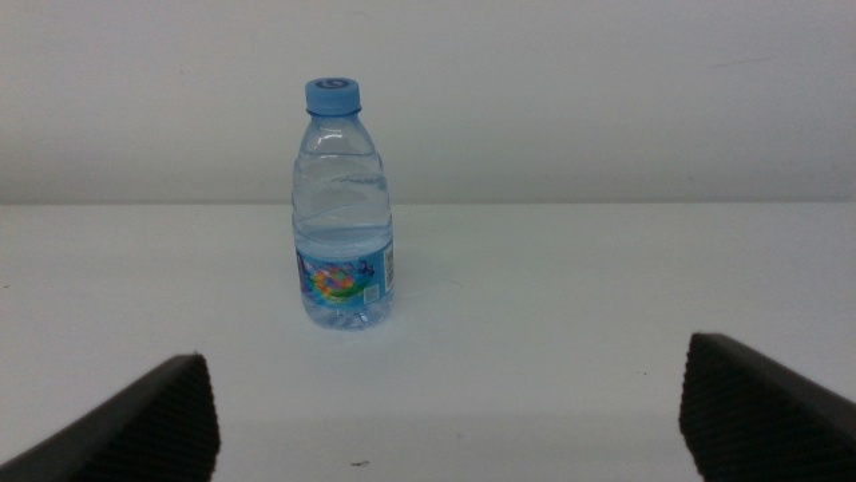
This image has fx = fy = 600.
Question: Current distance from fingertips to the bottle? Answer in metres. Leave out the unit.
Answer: 0.256

